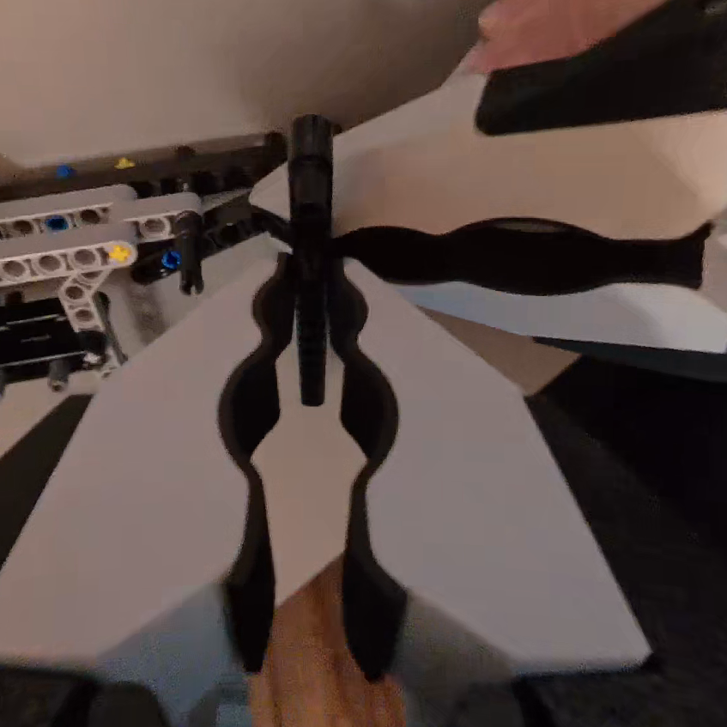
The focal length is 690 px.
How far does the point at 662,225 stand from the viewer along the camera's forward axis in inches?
4.63

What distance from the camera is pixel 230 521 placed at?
77 millimetres

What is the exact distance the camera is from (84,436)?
8.7 centimetres

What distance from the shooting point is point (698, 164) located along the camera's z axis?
0.106 metres

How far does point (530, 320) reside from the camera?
15.4 cm

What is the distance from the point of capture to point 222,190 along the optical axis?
0.172 metres

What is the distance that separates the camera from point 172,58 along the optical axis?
0.162 metres

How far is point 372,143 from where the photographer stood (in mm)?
129

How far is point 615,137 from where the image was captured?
105mm
